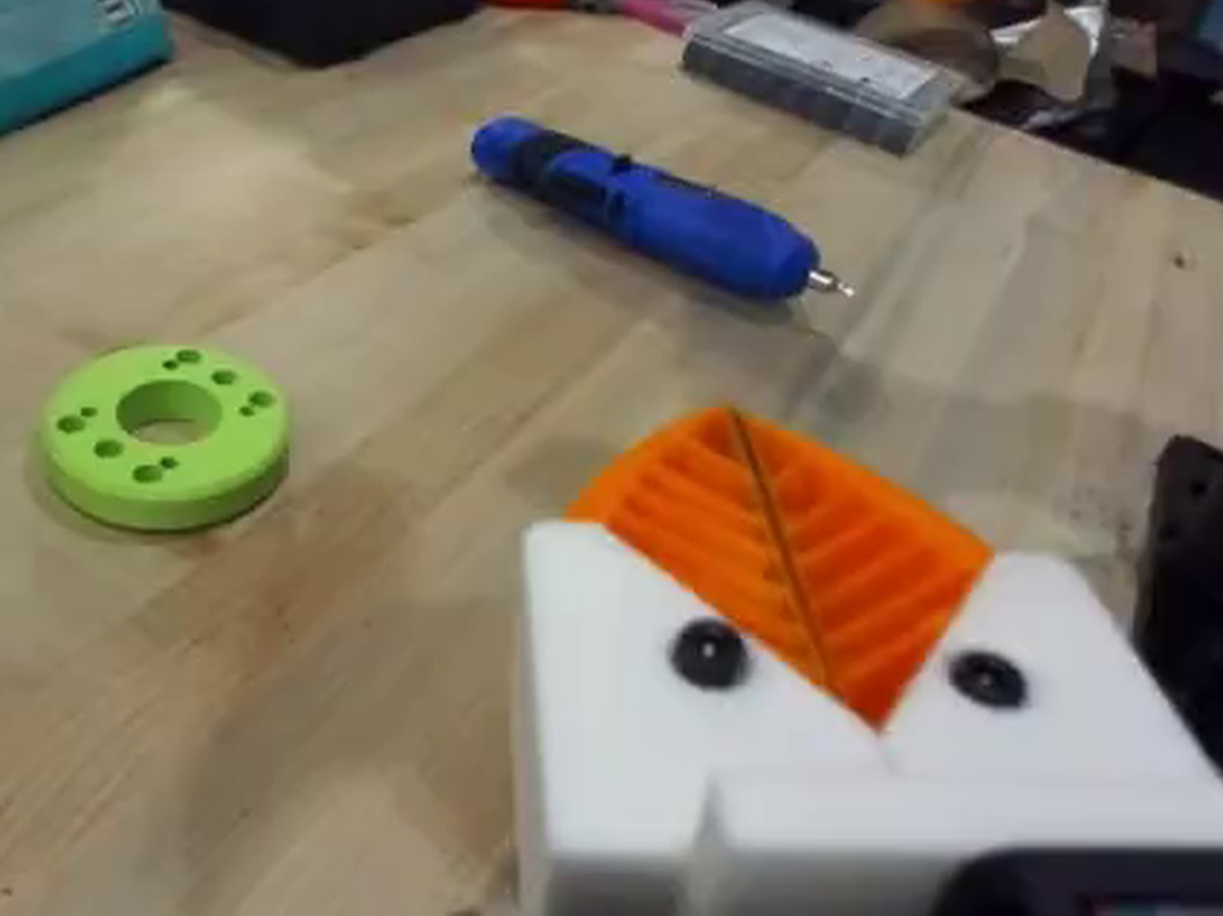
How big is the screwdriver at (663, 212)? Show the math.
Actual span ≈ 23.0 cm
Endpoints: (477, 130), (849, 295)
Apparent span = √((849 − 477)² + (295 − 130)²) = 407 px
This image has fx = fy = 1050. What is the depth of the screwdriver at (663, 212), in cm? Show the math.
Depth = focal length × actual span / apparent span = 1050 × 23.0 / 407 = 59.3 cm
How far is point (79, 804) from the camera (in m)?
0.290
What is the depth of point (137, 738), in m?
0.308
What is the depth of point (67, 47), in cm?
60.1
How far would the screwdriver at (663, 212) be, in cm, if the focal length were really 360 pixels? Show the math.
Depth = focal length × actual span / apparent span = 360 × 23.0 / 407 = 20.3 cm
